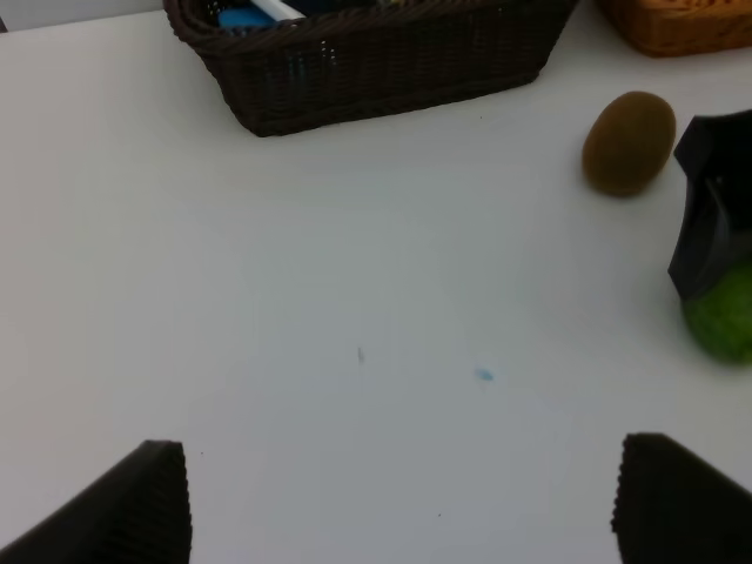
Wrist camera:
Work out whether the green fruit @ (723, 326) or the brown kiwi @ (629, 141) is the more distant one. The brown kiwi
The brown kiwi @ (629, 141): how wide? 0.054 m
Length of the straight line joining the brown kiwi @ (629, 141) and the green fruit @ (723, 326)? 0.143 m
